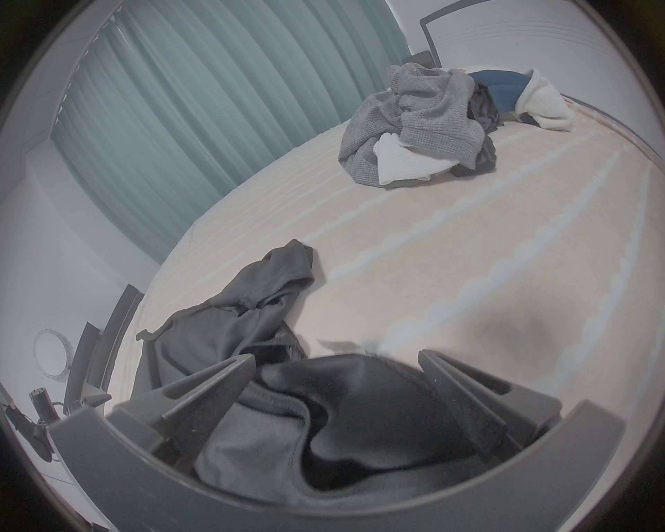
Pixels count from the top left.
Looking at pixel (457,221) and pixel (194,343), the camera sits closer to pixel (457,221).
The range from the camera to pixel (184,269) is 468 mm.
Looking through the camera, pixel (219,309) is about 218 mm away.
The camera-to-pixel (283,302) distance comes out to 153 mm.
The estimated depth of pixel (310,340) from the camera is 138 mm.
